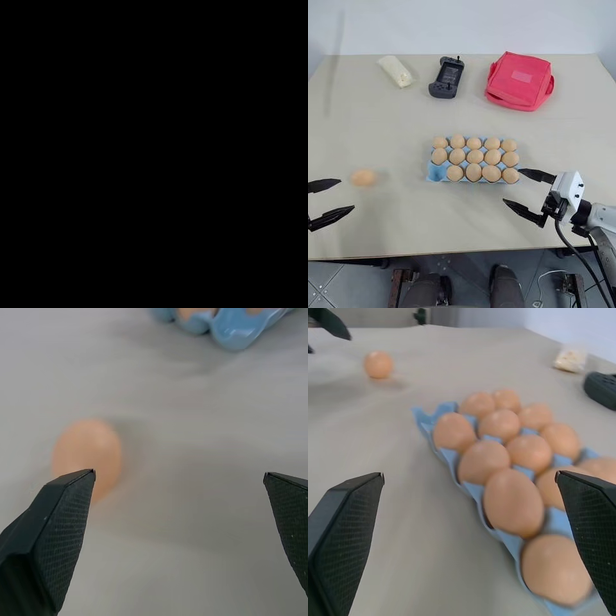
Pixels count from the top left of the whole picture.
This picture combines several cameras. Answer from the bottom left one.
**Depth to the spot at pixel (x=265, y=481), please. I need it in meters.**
0.10 meters

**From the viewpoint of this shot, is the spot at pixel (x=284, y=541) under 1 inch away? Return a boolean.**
false

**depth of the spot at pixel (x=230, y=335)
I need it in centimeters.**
23 centimeters

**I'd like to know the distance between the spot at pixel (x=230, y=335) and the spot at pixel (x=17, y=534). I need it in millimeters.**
235 millimeters

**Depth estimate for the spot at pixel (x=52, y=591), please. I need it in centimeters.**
6 centimeters

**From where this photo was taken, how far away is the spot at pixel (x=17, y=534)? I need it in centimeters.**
6 centimeters

